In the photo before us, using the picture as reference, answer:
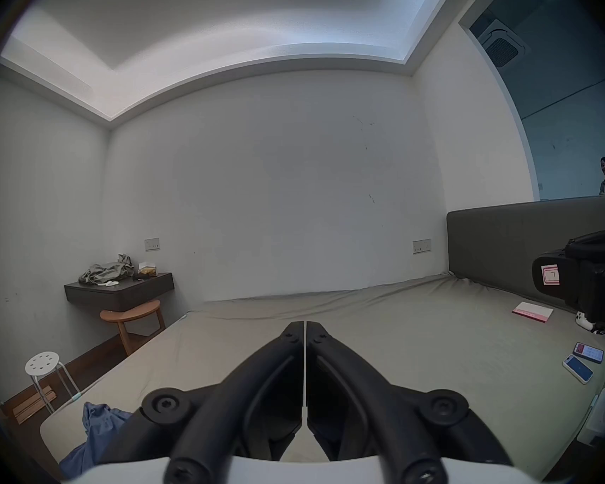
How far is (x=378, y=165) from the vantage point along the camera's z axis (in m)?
1.37

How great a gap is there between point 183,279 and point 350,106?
1.92 m

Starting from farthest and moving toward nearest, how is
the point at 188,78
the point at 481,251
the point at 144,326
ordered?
the point at 144,326, the point at 188,78, the point at 481,251

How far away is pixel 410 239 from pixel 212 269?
59.88 inches

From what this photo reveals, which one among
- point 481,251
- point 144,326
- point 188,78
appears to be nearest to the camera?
point 481,251

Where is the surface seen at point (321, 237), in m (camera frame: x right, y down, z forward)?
(0.136, -0.032, 1.396)

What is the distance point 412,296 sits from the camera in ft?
3.54

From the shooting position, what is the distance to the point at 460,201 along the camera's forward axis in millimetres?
1205

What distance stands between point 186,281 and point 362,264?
4.492 ft

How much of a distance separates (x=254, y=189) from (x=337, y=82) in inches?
45.89

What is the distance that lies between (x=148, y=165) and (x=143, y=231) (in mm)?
588

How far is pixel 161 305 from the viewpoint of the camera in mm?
1440

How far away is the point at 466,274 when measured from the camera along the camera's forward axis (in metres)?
1.14

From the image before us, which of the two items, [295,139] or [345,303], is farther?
[295,139]

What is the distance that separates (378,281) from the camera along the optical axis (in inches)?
55.54

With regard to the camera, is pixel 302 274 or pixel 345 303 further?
pixel 302 274

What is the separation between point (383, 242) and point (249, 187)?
1.05 metres

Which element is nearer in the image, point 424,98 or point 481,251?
point 481,251

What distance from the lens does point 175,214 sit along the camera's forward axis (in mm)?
1393

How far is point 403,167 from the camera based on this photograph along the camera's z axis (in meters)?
1.36

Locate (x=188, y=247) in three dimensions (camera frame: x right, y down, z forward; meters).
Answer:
(-0.889, 0.048, 1.407)

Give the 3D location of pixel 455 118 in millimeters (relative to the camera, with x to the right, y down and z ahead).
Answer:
(1142, -914, 1014)

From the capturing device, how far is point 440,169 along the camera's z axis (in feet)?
4.46
